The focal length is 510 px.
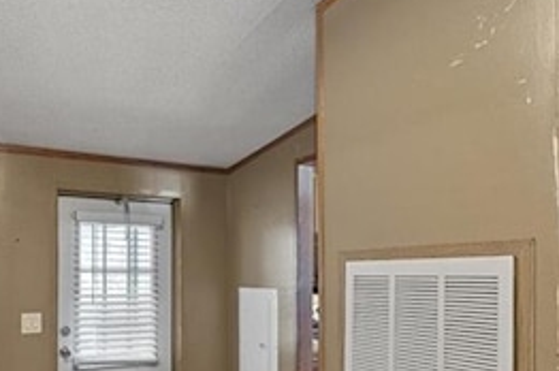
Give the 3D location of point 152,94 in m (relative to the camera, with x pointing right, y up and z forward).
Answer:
(-0.63, 0.42, 2.47)

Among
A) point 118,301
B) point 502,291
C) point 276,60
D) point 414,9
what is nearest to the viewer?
point 502,291

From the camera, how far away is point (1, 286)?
8.63 ft

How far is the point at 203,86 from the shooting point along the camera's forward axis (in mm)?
2474

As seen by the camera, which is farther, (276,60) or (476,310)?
(276,60)

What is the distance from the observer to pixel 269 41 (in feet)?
7.26

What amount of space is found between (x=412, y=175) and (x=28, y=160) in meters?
2.27

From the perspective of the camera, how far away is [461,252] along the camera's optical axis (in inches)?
56.5

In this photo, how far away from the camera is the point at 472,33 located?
1.52 m

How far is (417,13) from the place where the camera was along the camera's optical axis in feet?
5.47

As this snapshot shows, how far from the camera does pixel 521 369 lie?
1.28 m

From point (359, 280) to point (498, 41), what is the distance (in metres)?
0.71

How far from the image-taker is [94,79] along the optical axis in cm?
225

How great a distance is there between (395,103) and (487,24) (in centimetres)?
29

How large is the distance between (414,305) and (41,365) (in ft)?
7.41

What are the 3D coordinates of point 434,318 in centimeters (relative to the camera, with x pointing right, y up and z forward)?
(39, -37, 146)

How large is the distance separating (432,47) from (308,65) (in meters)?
0.93

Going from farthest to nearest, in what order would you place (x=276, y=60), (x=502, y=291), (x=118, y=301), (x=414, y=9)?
1. (x=118, y=301)
2. (x=276, y=60)
3. (x=414, y=9)
4. (x=502, y=291)

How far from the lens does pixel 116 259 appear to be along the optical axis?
10.4 feet

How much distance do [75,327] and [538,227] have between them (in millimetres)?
2576

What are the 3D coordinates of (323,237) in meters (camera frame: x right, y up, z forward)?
(0.13, -0.20, 1.88)

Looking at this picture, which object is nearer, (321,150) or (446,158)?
(446,158)
